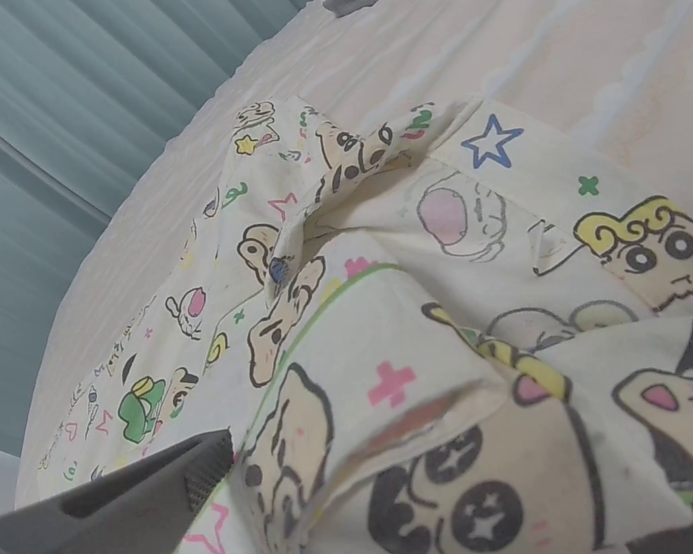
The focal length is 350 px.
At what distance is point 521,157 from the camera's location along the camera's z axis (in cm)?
11.3

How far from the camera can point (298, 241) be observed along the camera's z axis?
0.15m

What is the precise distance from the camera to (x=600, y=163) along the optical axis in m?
0.10

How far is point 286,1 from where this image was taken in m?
1.21

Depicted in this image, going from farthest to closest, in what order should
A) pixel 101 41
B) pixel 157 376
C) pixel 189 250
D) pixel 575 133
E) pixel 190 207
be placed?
pixel 101 41 > pixel 190 207 > pixel 189 250 > pixel 157 376 > pixel 575 133

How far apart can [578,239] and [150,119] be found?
151.2 cm

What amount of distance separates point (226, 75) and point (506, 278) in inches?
58.85

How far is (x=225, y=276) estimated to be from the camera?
0.18 metres

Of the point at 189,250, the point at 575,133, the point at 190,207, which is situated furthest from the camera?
the point at 190,207

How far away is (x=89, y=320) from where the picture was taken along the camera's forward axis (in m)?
0.55

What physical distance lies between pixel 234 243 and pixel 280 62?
51.0cm

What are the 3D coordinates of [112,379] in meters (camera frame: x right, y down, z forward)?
(-0.224, 0.098, 0.296)

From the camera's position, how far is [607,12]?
13.6 cm

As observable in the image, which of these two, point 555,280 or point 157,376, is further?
point 157,376

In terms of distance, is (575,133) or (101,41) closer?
(575,133)

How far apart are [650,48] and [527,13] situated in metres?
0.11

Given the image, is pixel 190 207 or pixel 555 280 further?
pixel 190 207

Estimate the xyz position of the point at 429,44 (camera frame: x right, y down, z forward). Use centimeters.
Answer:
(6.3, -18.6, 24.0)

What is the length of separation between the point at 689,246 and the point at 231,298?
0.20 meters

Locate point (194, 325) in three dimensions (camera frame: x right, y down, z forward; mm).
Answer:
(-100, 32, 222)

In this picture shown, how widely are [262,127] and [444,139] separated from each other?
219 millimetres

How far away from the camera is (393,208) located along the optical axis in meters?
0.15

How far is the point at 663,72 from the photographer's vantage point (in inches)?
3.90
